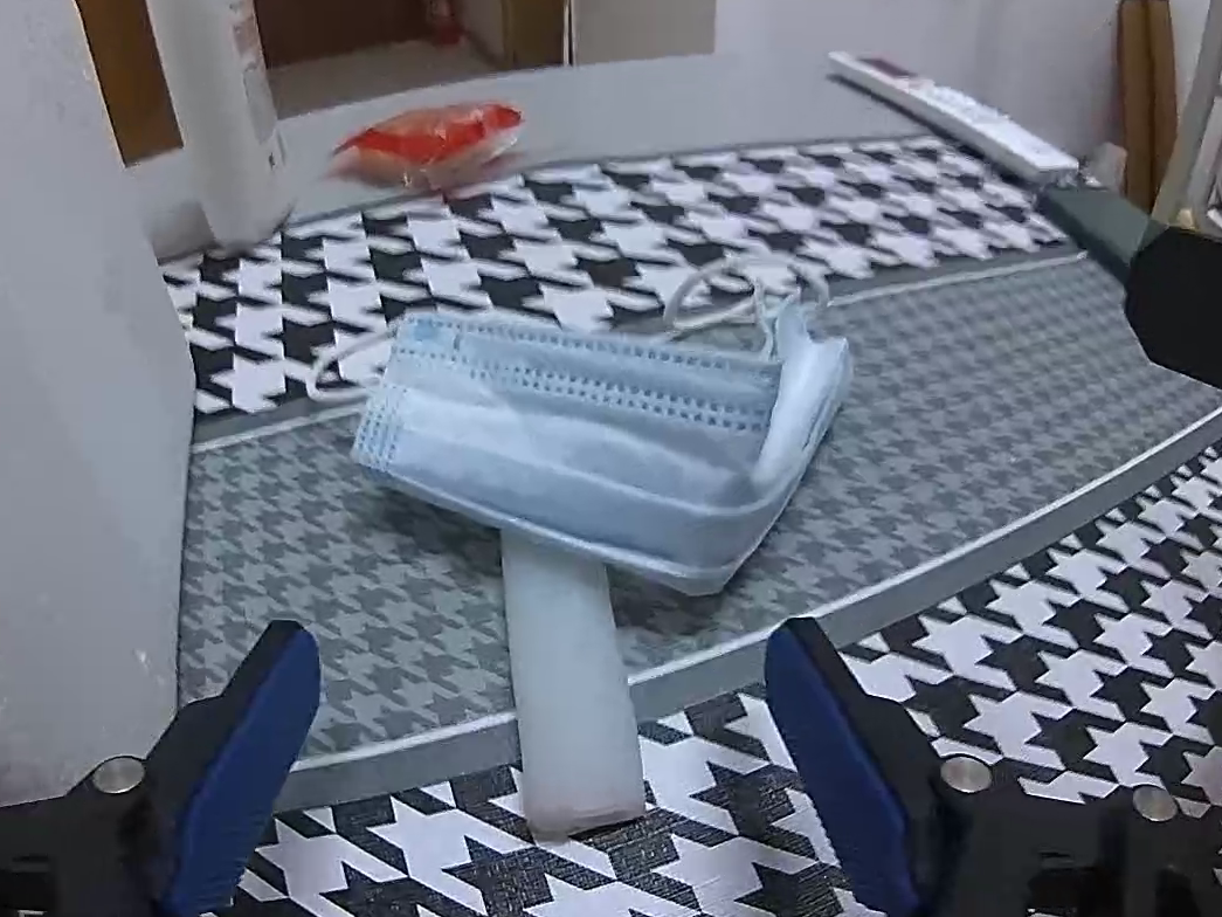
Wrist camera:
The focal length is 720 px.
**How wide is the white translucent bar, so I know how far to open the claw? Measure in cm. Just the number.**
2.3

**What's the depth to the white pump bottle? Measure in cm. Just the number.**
22.8

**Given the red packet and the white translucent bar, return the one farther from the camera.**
red packet

